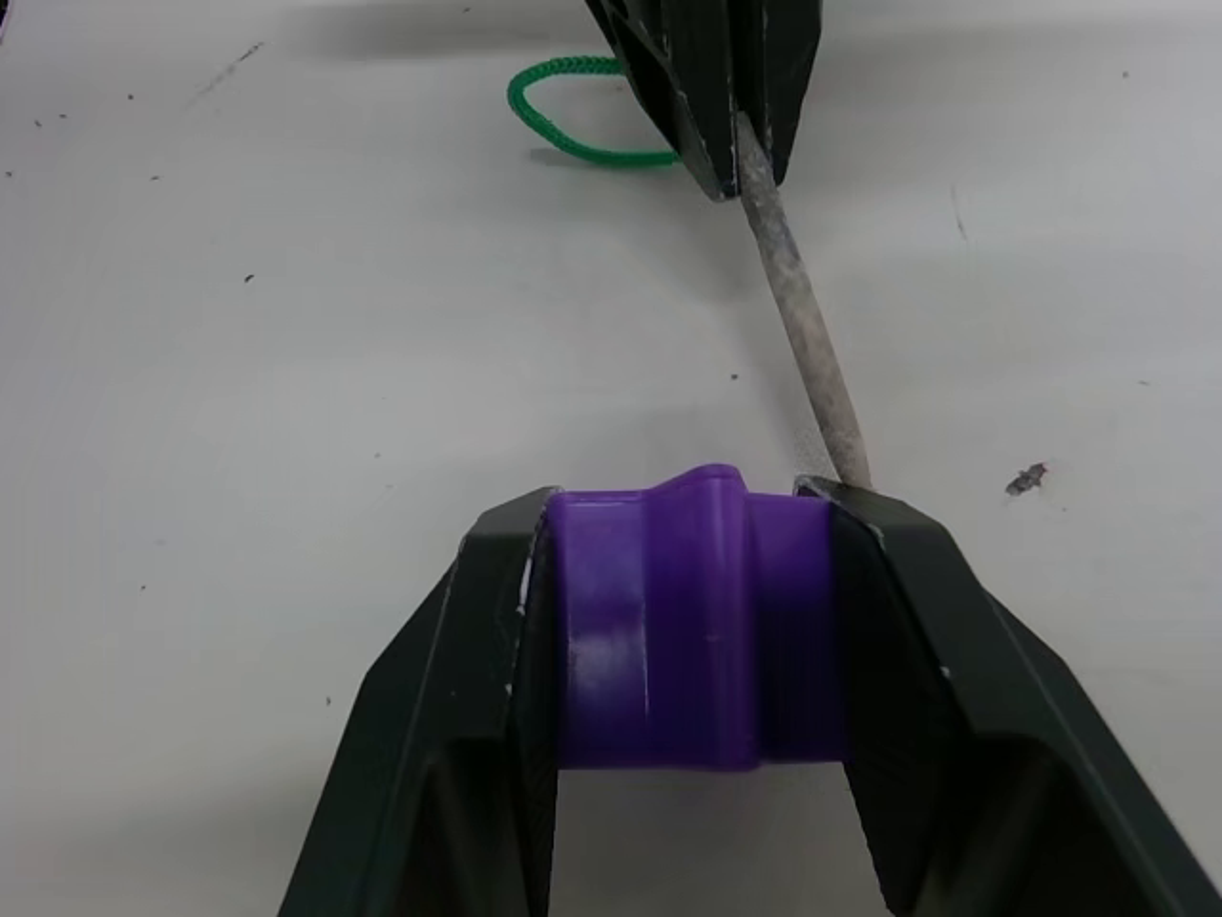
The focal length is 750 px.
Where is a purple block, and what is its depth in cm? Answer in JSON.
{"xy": [694, 581], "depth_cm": 7.8}
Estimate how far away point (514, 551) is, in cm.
7.5
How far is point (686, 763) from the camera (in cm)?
7.3
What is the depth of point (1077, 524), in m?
0.107
